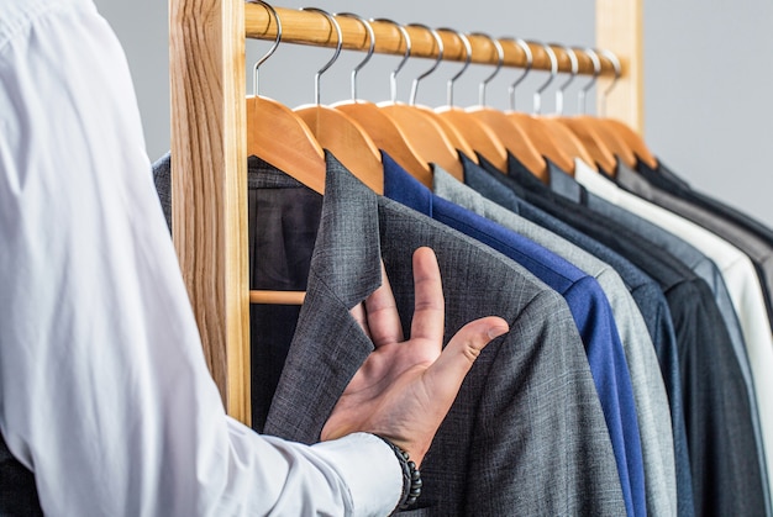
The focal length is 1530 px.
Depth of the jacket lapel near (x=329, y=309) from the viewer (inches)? approx. 51.2 in
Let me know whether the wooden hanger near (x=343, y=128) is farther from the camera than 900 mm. yes
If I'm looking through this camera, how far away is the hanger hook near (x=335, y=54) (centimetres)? approx. 147.7 cm
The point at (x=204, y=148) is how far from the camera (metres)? approx. 1.318 m
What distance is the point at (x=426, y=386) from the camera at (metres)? approx. 1.184 m
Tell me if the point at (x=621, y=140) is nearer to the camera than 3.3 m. yes
